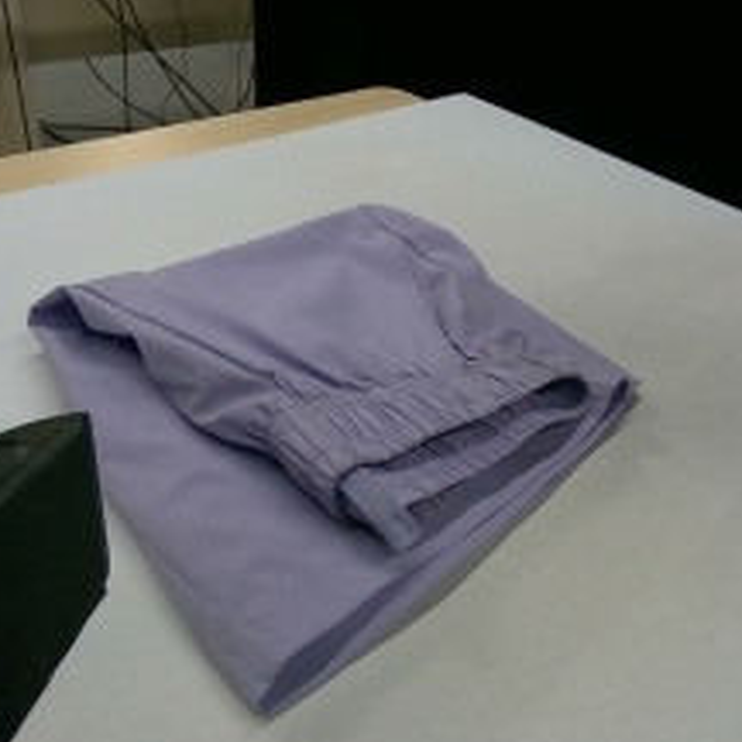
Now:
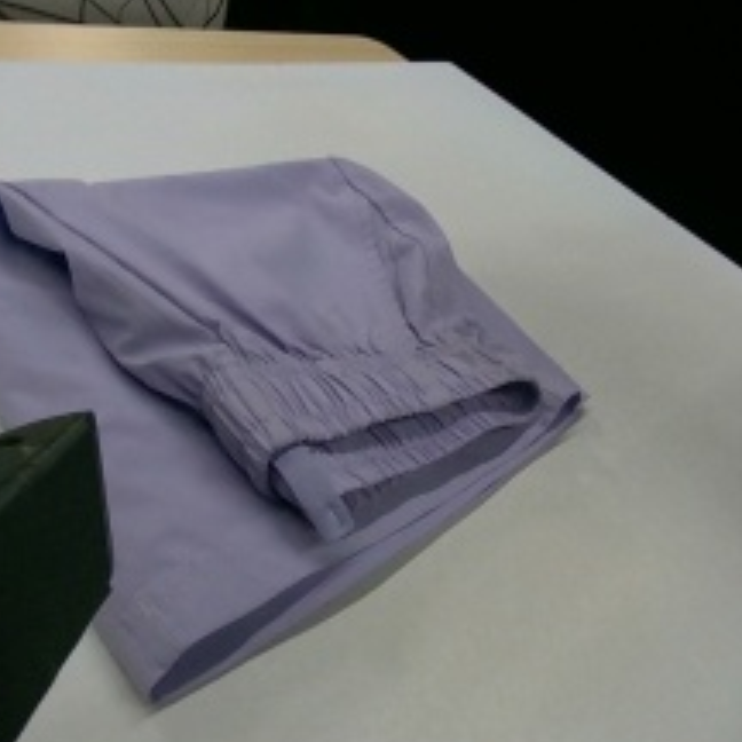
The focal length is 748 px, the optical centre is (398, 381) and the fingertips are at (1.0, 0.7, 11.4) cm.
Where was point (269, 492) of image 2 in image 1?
[341, 515]
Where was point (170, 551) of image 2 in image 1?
[259, 579]
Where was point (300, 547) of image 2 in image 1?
[377, 560]
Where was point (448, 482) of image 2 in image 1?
[510, 482]
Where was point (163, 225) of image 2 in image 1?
[216, 296]
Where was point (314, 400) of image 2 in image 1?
[369, 426]
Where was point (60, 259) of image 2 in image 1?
[130, 342]
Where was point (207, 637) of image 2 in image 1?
[302, 649]
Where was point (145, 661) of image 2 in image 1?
[251, 677]
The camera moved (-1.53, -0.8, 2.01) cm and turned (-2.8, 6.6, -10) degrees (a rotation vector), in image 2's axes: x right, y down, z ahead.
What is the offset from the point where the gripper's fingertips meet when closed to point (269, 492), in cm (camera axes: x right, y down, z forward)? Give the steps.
Match in image 1: (341, 515)
Lens distortion: small
Without the rotation = (341, 515) rotated by (2.8, -6.6, 10) degrees = (235, 460)
Parallax in x = 235 − 269 = -34 px
Pixels from centre = 235 − 398 = -163 px
Depth = (focal length × move right − pixels from centre × move ahead) ÷ parallax = (748 × (-1.53) − (-163) × 2.01) ÷ (-34) = (-1144.44 − (-327.63)) ÷ (-34) = -816.81 ÷ (-34) = 24.0 cm
Right of the camera = (x − centre x) × depth ÷ focal length = (269 − 398) × 24.0 ÷ 748 = -4.1 cm
Down from the camera = (y − centre y) × depth ÷ focal length = (492 − 381) × 24.0 ÷ 748 = 3.6 cm
From the fingertips = (right, down, depth) − fingertips = (-4.1, 3.6, 24.0) − (1.0, 0.7, 11.4) = (-5.1, 2.9, 12.6) cm
Between the fingers? no
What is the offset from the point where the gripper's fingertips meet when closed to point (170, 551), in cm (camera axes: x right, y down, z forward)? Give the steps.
Match in image 1: (259, 579)
Lens distortion: small
Without the rotation = (259, 579) rotated by (2.8, -6.6, 10) degrees = (140, 511)
Parallax in y = 511 − 551 = -40 px
Pixels from centre = 511 − 381 = 130 px
Depth = (focal length × move down − pixels from centre × move ahead) ÷ parallax = (748 × (-0.8) − 130 × 2.01) ÷ (-40) = (-598.4 − 261.3) ÷ (-40) = -859.7 ÷ (-40) = 21.5 cm
Right of the camera = (x − centre x) × depth ÷ focal length = (170 − 398) × 21.5 ÷ 748 = -6.6 cm
Down from the camera = (y − centre y) × depth ÷ focal length = (551 − 381) × 21.5 ÷ 748 = 4.9 cm
From the fingertips = (right, down, depth) − fingertips = (-6.6, 4.9, 21.5) − (1.0, 0.7, 11.4) = (-7.6, 4.2, 10.1) cm
Between the fingers? no
